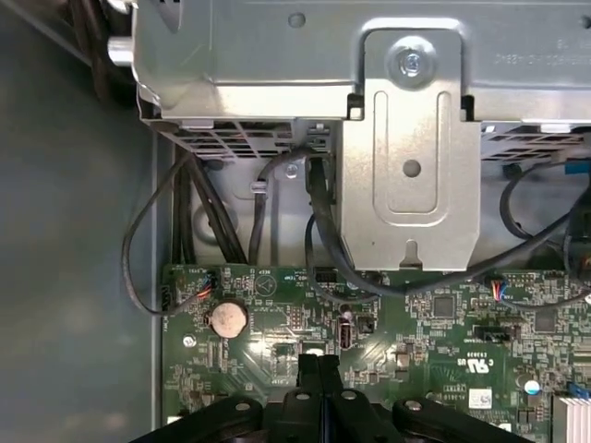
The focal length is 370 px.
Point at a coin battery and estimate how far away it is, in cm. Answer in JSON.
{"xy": [228, 319], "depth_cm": 20.6}
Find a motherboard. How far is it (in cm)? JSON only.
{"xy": [425, 332], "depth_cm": 21.0}
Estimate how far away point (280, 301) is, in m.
0.211
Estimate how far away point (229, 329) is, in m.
0.206
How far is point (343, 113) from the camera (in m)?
0.130
